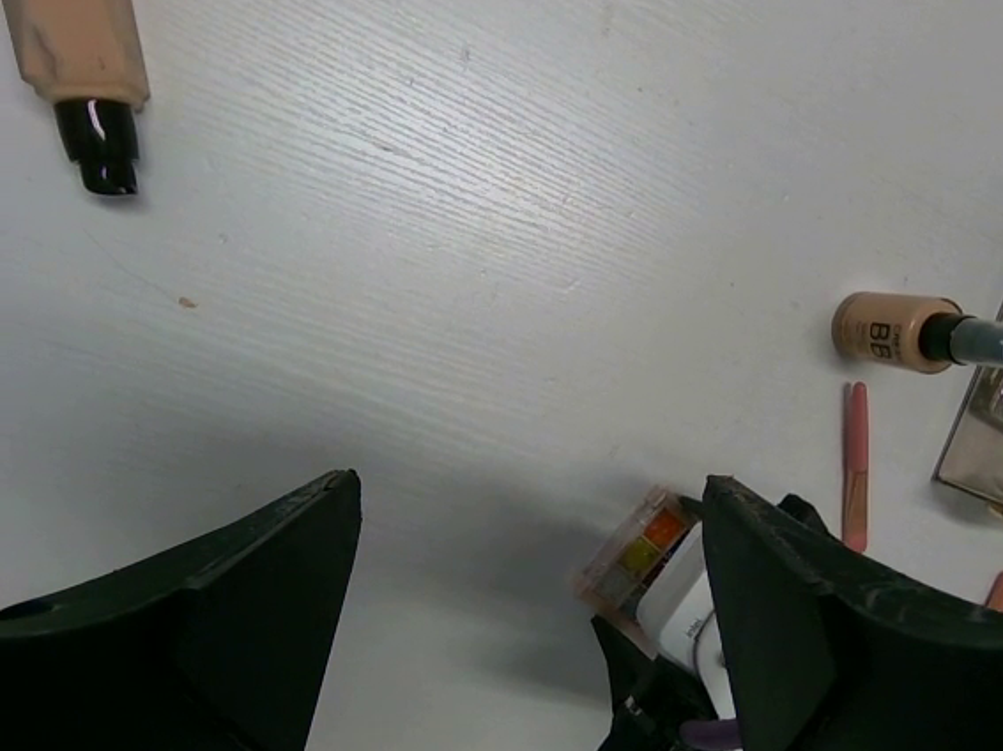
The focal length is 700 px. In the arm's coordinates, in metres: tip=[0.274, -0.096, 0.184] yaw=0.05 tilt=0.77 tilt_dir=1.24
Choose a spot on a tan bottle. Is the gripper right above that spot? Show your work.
Tan bottle: pixel (73, 27)
Where the gripper would land: (413, 381)
Error right in the picture ≈ -0.110 m
Error up in the picture ≈ 0.127 m
Picture right, in the arm's axes = (cos(yaw), sin(yaw)) = (cos(0.05), sin(0.05)) = (0.999, 0.050)
Picture up, in the arm's axes = (-sin(yaw), cos(yaw)) = (-0.050, 0.999)
Move = error right × picture right + error up × picture up = -0.110 × (0.999, 0.050) + 0.127 × (-0.050, 0.999) = (-0.116, 0.121) m
Target = tip + move = (0.274, -0.096) + (-0.116, 0.121) = (0.158, 0.025) m
Distance to move = √((-0.116)² + 0.121²) = 0.168 m
Lined up (within 0.02 m)? 0.168 ≥ 0.02, so no
